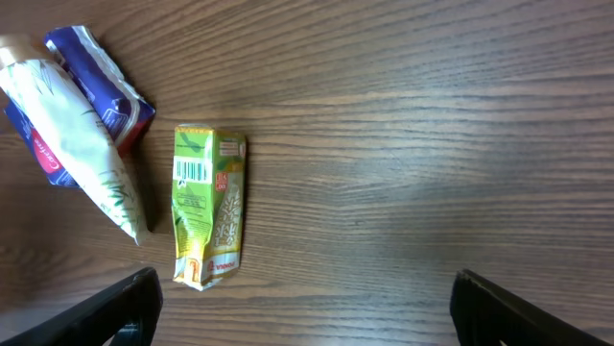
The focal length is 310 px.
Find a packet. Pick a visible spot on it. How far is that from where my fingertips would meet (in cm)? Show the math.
Where the fingertips would meet: at (303, 286), depth ≈ 9.5 cm
Packet: at (209, 149), depth ≈ 24.4 cm
Forward = object depth - fingertip depth = 24.4 - 9.5 = 14.9 cm
Right of the fingertips ≈ -7.4 cm
Down from the fingertips ≈ -5.2 cm
Straight-line distance = √(forward² + right² + down²) = √(14.9² + (-7.4)² + (-5.2)²) = 17.4 cm
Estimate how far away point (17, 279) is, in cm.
44.1
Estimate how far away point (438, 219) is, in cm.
23.4
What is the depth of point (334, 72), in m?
0.262
